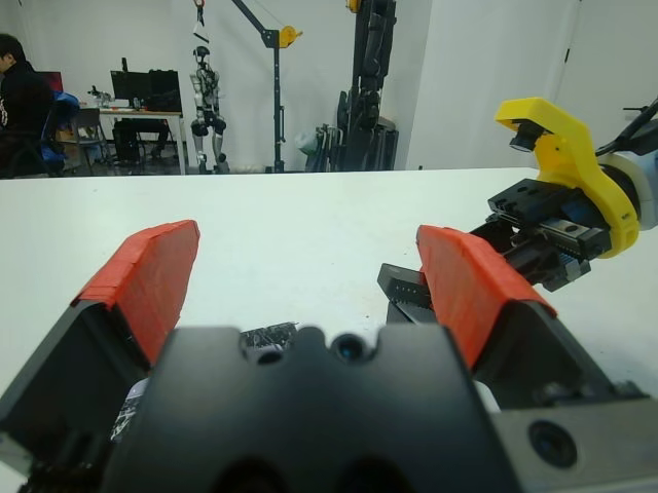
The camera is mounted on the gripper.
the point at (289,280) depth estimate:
296 mm
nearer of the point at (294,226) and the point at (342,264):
the point at (342,264)
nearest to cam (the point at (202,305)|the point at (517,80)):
the point at (202,305)
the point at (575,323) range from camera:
254 mm
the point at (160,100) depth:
3101 mm
